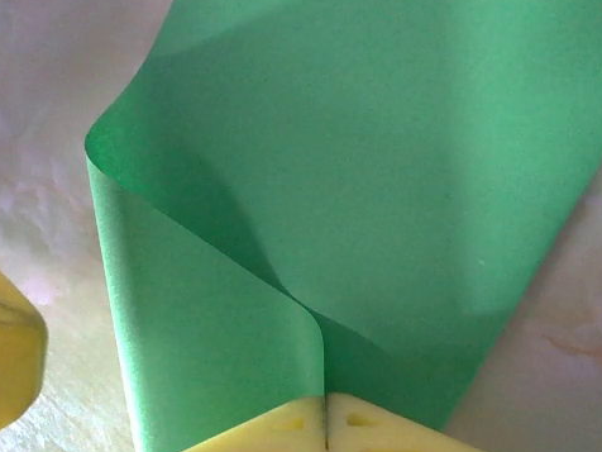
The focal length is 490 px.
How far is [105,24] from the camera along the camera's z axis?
12.7 centimetres

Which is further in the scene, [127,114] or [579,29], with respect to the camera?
[127,114]

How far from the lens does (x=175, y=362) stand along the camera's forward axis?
0.111 meters

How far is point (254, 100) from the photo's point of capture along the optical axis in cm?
10.5

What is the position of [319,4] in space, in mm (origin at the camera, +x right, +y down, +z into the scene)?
(4, -45, 99)

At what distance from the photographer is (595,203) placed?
7.7 centimetres

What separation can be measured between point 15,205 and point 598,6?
0.147 metres

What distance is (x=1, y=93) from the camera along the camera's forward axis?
14.6 cm

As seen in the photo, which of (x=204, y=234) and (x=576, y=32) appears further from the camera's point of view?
(x=204, y=234)

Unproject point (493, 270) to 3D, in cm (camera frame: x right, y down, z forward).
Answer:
(3.3, 0.8, 8.3)

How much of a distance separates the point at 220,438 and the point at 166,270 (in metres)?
0.048

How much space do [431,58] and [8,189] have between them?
0.122 m

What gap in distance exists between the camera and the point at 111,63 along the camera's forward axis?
0.412 ft

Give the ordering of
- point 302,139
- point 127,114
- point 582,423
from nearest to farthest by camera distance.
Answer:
point 582,423
point 302,139
point 127,114

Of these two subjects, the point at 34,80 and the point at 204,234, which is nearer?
the point at 204,234

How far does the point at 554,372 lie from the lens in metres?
0.079

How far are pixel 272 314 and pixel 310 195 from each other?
0.026 meters

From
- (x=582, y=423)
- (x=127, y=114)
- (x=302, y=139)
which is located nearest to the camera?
(x=582, y=423)

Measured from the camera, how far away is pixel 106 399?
0.124 meters

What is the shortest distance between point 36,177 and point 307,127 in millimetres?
84

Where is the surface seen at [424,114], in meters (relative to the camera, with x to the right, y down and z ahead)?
(0.022, -0.020, 0.089)

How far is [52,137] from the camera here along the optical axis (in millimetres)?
135
